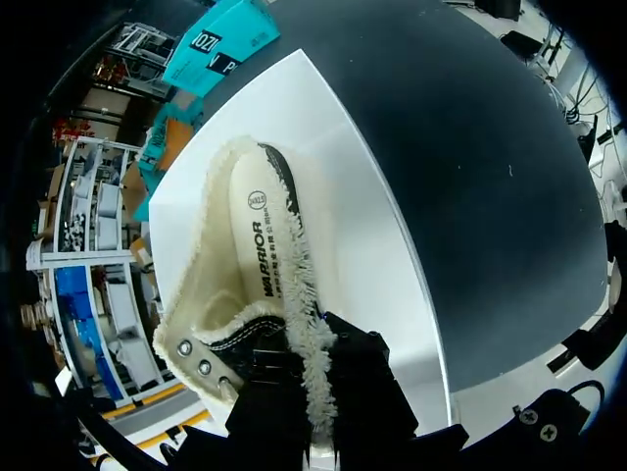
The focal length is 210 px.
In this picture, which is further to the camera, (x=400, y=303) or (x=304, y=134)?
(x=304, y=134)

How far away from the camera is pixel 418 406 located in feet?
0.545

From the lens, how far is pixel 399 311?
0.223 m

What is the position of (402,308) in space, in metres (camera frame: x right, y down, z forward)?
(0.097, 0.079, 0.222)

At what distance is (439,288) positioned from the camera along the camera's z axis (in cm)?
20.3

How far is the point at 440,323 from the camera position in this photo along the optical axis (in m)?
0.200

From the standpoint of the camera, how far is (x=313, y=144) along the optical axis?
26.8 cm

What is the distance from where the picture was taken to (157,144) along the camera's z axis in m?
0.997

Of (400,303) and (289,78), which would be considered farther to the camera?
(400,303)

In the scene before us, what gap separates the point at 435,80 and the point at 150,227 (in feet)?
1.492

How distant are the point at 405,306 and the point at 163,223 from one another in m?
0.350

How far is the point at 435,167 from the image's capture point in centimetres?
20.4

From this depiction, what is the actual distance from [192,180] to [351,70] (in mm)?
294

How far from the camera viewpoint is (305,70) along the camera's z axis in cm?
14.0

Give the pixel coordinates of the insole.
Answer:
(257, 246)

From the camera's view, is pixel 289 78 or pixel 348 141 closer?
pixel 289 78

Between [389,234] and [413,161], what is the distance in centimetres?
9.3

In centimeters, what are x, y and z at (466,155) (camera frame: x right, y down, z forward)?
(17.5, -10.3, 18.5)
